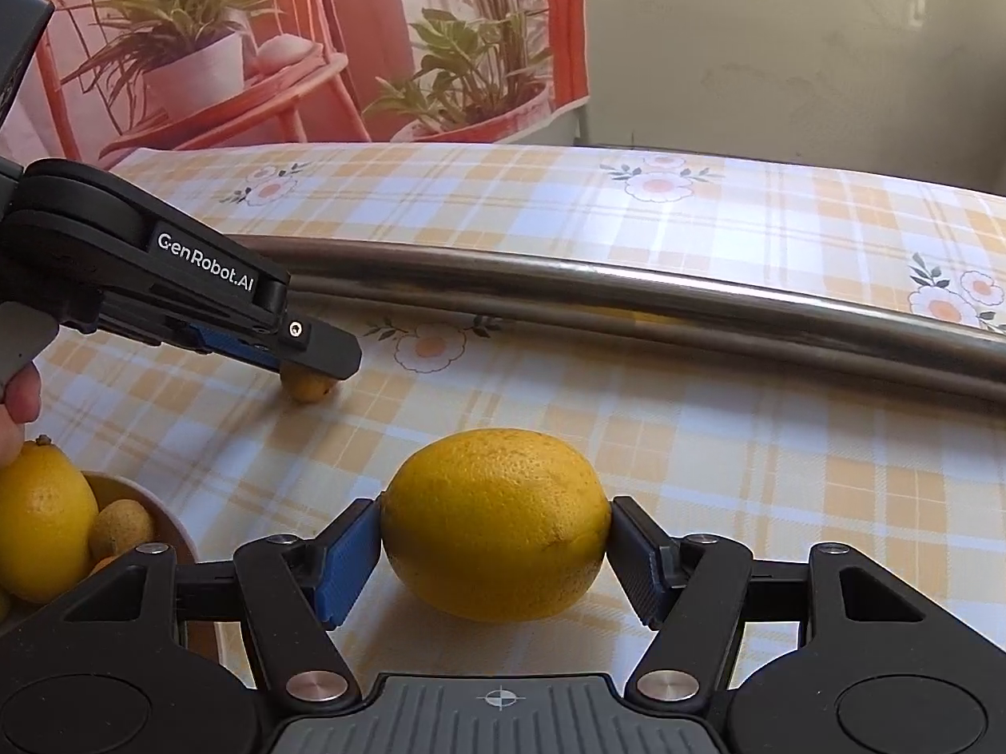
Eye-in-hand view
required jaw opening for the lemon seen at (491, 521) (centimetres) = 5
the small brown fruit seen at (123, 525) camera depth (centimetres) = 18
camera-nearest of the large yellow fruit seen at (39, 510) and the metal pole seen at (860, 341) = large yellow fruit
